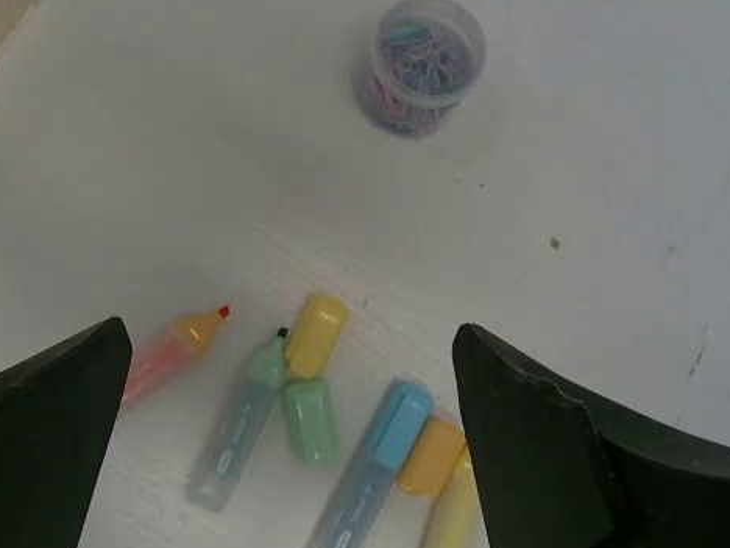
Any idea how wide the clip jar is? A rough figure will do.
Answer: About 6 cm across.
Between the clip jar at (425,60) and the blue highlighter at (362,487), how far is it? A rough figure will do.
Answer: Looks like 23 cm.
